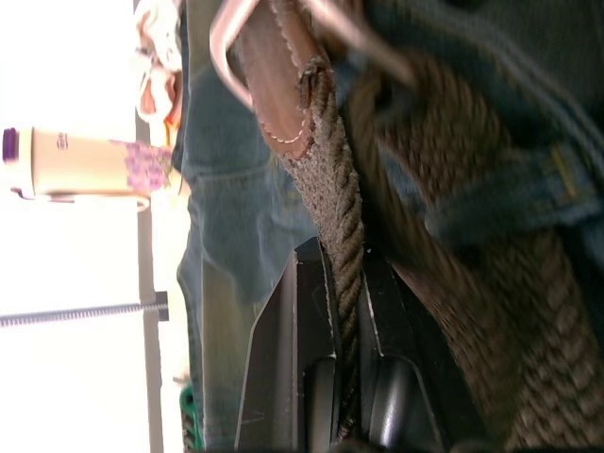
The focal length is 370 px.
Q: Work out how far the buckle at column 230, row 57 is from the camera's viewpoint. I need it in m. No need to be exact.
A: around 0.11 m
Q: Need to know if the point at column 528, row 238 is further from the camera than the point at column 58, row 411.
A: nope
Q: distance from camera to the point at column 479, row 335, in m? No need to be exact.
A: around 0.08 m
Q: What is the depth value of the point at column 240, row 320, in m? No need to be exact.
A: around 0.27 m
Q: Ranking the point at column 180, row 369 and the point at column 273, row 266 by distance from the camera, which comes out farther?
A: the point at column 180, row 369
